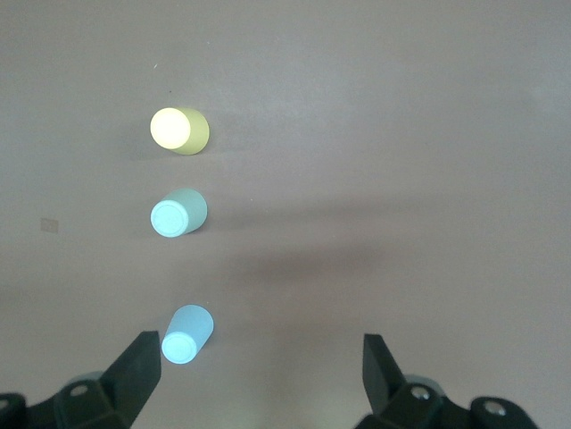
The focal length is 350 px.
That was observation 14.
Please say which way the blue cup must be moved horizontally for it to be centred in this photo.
right
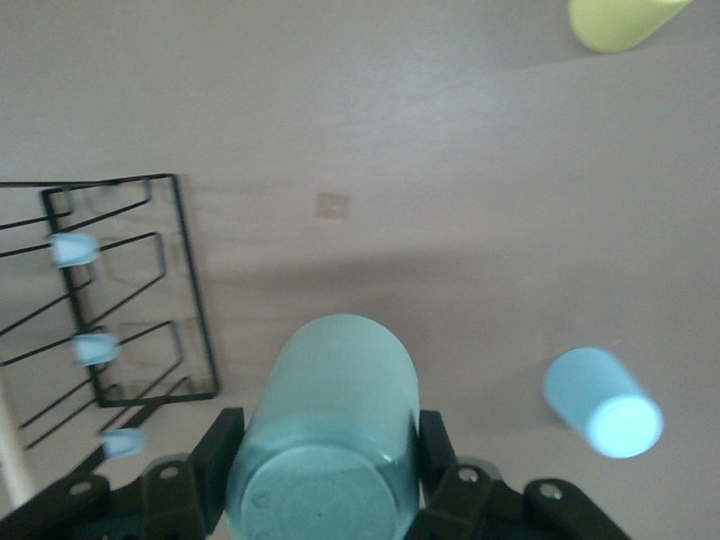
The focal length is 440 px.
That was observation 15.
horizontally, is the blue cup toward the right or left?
right
